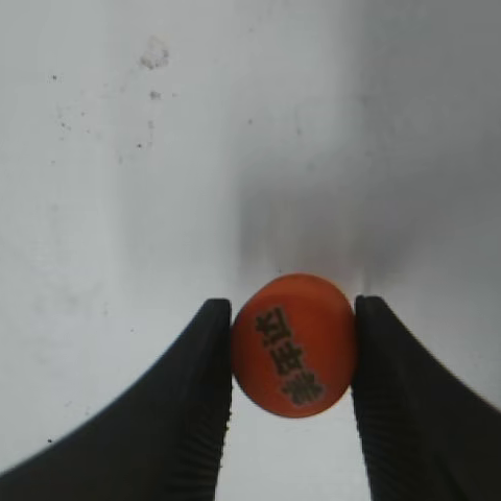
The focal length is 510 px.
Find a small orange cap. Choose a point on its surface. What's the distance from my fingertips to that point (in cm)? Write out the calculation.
Where the fingertips would meet: pixel (294, 338), depth ≈ 12.1 cm
Small orange cap: pixel (292, 358), depth ≈ 10.6 cm
Forward = object depth - fingertip depth = 10.6 - 12.1 = -1.5 cm
Right of the fingertips ≈ 0.0 cm
Down from the fingertips ≈ 0.1 cm
Total distance = √(forward² + right² + down²) = √((-1.5)² + 0.0² + 0.1²) = 1.5 cm
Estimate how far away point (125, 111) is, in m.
0.133
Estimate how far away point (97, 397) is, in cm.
15.4
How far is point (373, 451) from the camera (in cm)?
9.9
